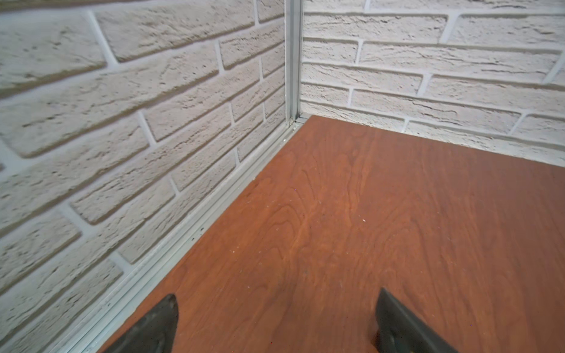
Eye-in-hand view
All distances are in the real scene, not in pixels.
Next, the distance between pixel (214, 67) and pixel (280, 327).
approx. 35.4 centimetres

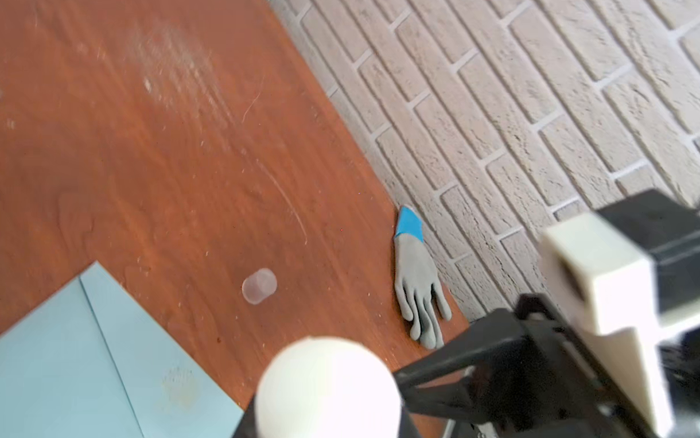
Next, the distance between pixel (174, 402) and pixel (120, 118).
approx. 25.1 centimetres

